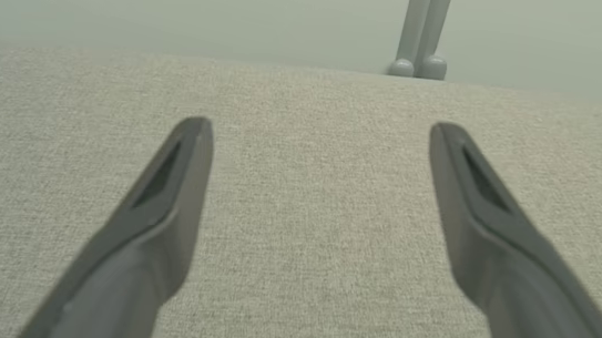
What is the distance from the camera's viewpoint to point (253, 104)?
380mm

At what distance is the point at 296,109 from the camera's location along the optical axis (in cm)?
38.6

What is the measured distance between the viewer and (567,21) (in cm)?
76.7

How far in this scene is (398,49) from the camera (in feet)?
2.50

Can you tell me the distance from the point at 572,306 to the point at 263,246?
215 mm

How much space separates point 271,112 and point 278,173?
69 millimetres

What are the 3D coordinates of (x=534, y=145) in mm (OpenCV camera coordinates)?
(168, -17, 388)

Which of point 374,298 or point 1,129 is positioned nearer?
point 374,298

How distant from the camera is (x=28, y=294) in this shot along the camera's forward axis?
238 mm

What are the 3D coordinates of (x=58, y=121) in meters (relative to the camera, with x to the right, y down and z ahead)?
(-0.151, -0.030, 0.335)

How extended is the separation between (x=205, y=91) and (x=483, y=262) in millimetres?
330

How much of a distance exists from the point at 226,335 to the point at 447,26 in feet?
2.08

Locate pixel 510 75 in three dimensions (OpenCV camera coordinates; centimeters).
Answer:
(32.1, -14.3, 81.4)

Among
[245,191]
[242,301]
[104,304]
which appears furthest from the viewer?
[245,191]

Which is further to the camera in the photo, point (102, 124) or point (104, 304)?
point (102, 124)

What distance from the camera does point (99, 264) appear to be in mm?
74

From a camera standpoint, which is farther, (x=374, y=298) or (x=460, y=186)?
(x=374, y=298)

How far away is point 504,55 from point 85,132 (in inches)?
25.74

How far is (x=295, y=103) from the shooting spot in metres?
0.39

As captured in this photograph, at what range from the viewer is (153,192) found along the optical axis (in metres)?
0.09

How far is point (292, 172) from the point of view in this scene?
32.3 cm

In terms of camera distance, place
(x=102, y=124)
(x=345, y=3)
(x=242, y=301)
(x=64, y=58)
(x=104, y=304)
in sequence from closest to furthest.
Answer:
(x=104, y=304) < (x=242, y=301) < (x=102, y=124) < (x=64, y=58) < (x=345, y=3)
